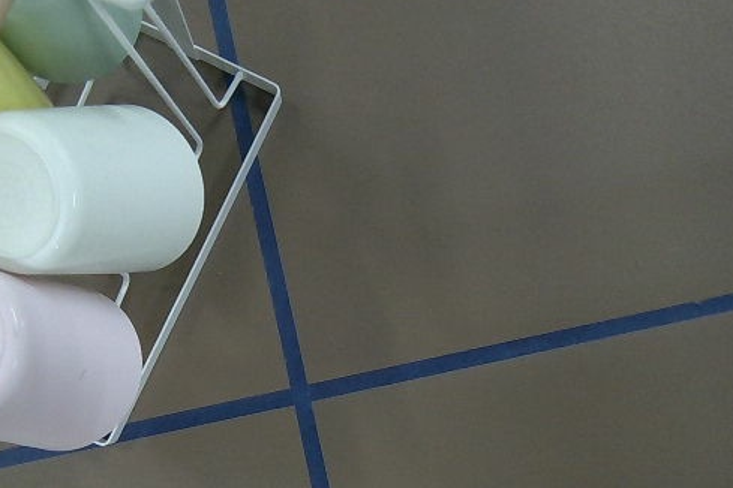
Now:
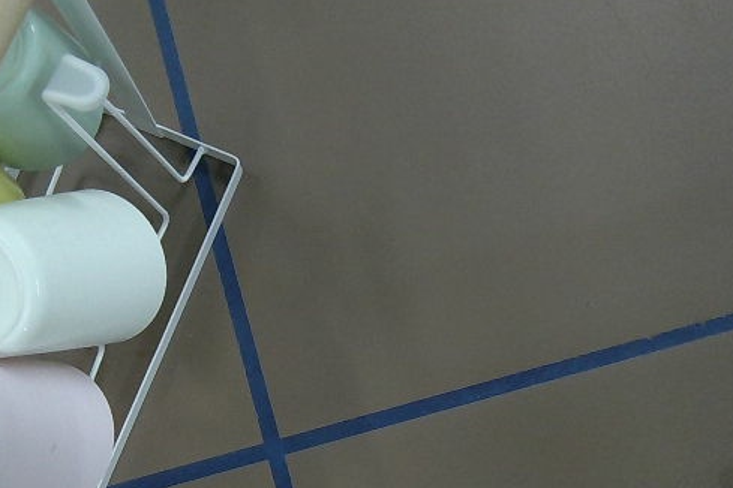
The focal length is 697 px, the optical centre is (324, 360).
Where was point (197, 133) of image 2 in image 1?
[235, 57]
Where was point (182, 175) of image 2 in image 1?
[218, 101]
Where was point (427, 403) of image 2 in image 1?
[463, 356]
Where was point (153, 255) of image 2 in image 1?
[191, 177]
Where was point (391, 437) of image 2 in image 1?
[423, 390]
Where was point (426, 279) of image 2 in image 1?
[469, 226]
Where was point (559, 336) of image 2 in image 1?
[605, 294]
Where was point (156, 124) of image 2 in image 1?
[193, 45]
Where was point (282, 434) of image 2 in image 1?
[310, 380]
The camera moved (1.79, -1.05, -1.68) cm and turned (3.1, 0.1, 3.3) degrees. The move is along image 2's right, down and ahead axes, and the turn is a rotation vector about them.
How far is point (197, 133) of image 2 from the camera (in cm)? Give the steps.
Match in image 1: (235, 57)
Lens distortion: small
With the camera's turn undone = (235, 57) rotated by (-3.1, -0.1, -3.3) degrees = (220, 106)
Disparity in y = 106 − 133 = -27 px
Pixels from centre = 106 − 360 = -254 px
Depth = (focal length × move down − pixels from centre × move ahead) ÷ disparity = (697 × (-1.05) − (-254) × (-1.68)) ÷ (-27) = (-731.85 − 426.72) ÷ (-27) = -1158.57 ÷ (-27) = 42.9 cm
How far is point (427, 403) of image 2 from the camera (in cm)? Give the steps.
Match in image 1: (463, 356)
Lens distortion: small
With the camera's turn undone = (463, 356) rotated by (-3.1, -0.1, -3.3) degrees = (462, 386)
Disparity in x = 462 − 427 = 35 px
Pixels from centre = 462 − 324 = 138 px
Depth = (focal length × move right − pixels from centre × move ahead) ÷ disparity = (697 × 1.79 − 138 × (-1.68)) ÷ 35 = (1247.63 − (-231.84)) ÷ 35 = 1479.47 ÷ 35 = 42.3 cm
